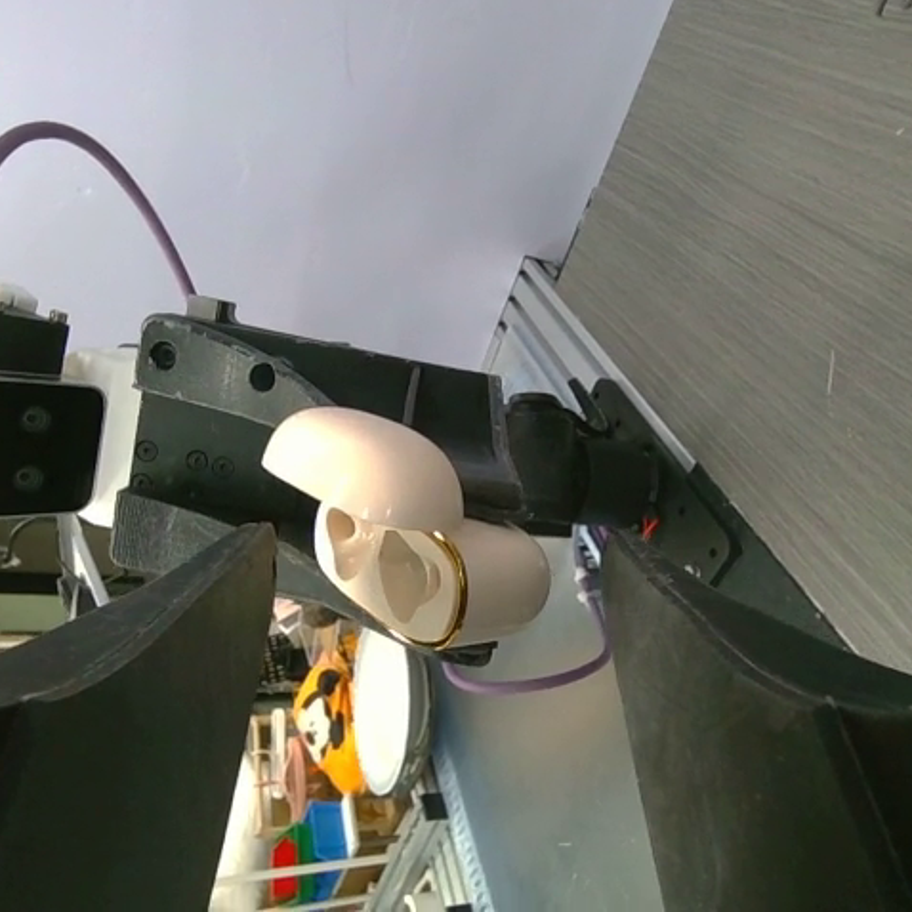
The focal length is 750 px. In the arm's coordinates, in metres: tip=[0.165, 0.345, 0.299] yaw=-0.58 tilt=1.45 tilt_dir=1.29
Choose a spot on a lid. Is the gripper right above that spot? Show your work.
Lid: pixel (359, 462)
Where the gripper would land: (435, 543)
Gap right in the picture ≈ 0.019 m, ignoring height (the point only appears left of the landing spot because of the viewpoint)
Gap up in the picture ≈ 0.008 m
Picture right, in the arm's axes = (cos(yaw), sin(yaw)) = (cos(-0.58), sin(-0.58)) = (0.836, -0.548)
Picture up, in the arm's axes = (-sin(yaw), cos(yaw)) = (0.548, 0.836)
Move = gap right · picture right + gap up · picture up = 0.019 · (0.836, -0.548) + 0.008 · (0.548, 0.836) = (0.020, -0.004) m
New position = tip + move = (0.165, 0.345) + (0.020, -0.004) = (0.185, 0.341) m
Length of the move = √(0.020² + (-0.004)²) = 0.02040 m
Lined up (within 0.02 m)? 0.02040 ≥ 0.02, so no
